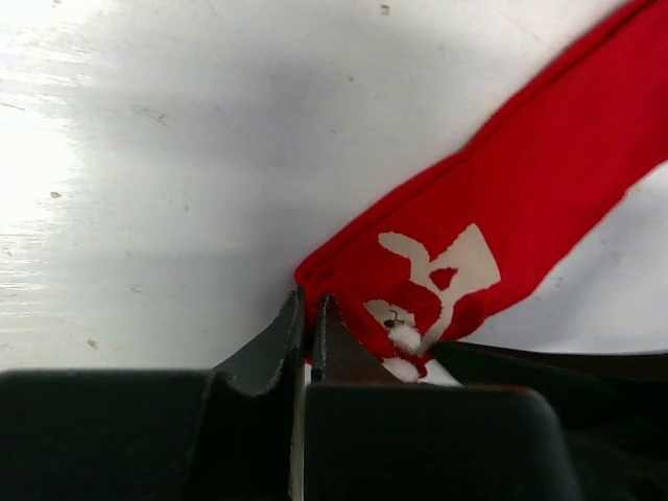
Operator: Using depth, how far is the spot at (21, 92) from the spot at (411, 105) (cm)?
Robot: 11.5 centimeters
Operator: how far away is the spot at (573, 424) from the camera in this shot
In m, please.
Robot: 0.162 meters
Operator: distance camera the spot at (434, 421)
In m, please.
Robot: 0.032 meters
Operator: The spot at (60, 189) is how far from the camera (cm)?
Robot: 11.2 centimeters
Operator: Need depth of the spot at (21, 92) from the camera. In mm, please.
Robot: 100 millimeters
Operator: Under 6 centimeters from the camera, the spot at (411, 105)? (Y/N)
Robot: N
